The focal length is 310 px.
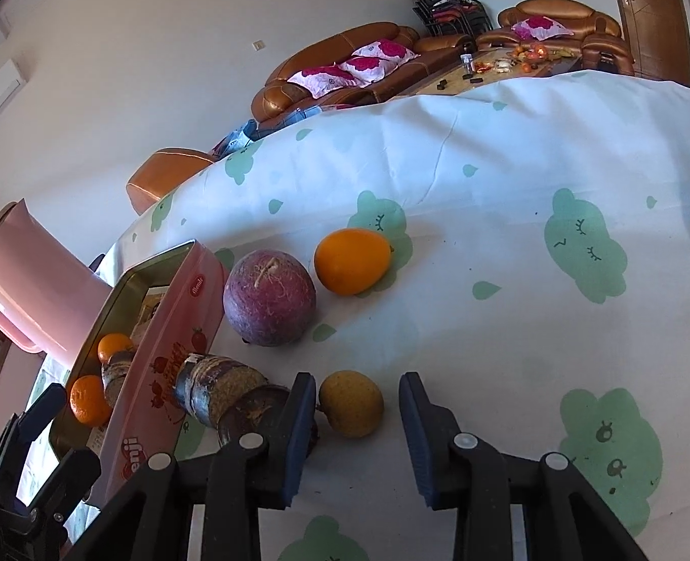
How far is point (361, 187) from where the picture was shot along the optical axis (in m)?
0.198

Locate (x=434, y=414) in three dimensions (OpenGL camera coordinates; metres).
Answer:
(0.027, -0.041, -0.087)

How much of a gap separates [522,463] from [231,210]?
0.263 meters

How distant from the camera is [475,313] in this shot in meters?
0.133

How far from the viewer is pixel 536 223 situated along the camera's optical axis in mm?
148

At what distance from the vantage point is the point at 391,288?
0.164 meters

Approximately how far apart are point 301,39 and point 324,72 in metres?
0.841

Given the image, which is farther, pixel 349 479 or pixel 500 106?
pixel 500 106

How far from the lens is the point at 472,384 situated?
0.369ft

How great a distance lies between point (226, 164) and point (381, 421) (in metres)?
0.248

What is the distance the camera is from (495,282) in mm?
139

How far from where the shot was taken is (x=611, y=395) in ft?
0.260

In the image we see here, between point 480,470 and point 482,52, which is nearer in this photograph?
point 480,470

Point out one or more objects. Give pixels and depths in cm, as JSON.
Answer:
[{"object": "cloud-print tablecloth", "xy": [529, 267], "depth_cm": 13.5}, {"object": "purple fruit", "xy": [269, 305], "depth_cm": 14.2}, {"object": "small yellow-brown fruit", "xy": [352, 404], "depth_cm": 10.9}, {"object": "dark fruit", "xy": [250, 416], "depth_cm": 11.2}]

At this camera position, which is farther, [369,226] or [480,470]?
[369,226]

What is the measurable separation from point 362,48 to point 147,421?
9.963ft

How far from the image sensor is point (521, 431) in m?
0.091

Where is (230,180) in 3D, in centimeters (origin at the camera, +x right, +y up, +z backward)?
(-10.0, 8.8, -25.0)
